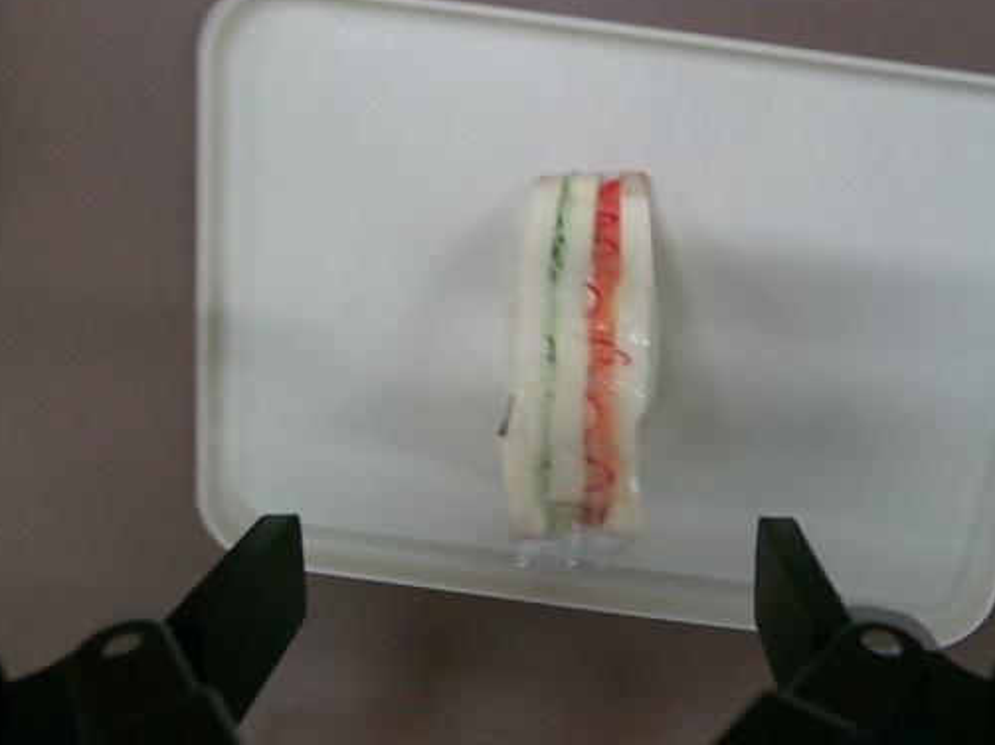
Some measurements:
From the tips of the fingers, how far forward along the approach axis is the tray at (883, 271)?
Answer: about 0.171 metres
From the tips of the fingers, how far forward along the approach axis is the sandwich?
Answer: about 0.124 metres
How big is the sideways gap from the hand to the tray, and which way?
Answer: right 0.138 metres
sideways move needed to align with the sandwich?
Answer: right 0.011 metres
